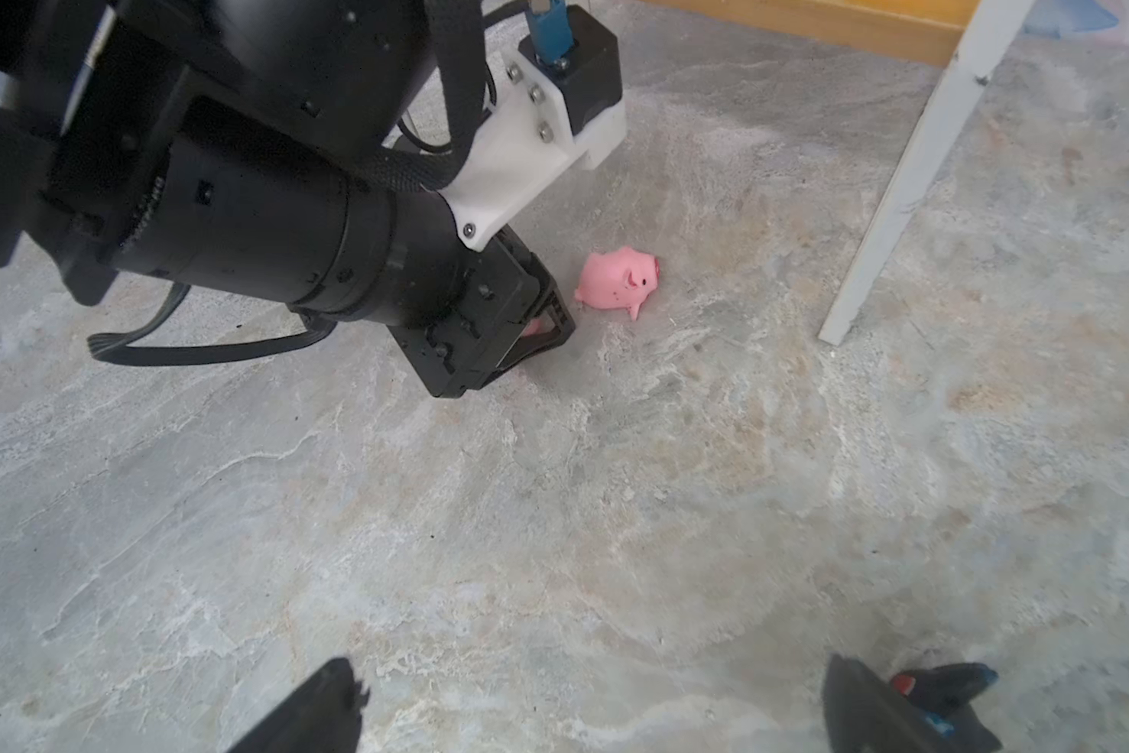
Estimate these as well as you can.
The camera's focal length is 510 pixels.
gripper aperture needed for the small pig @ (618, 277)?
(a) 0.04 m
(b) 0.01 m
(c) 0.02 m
a
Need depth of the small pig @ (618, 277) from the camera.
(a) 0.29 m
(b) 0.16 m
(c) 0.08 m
a
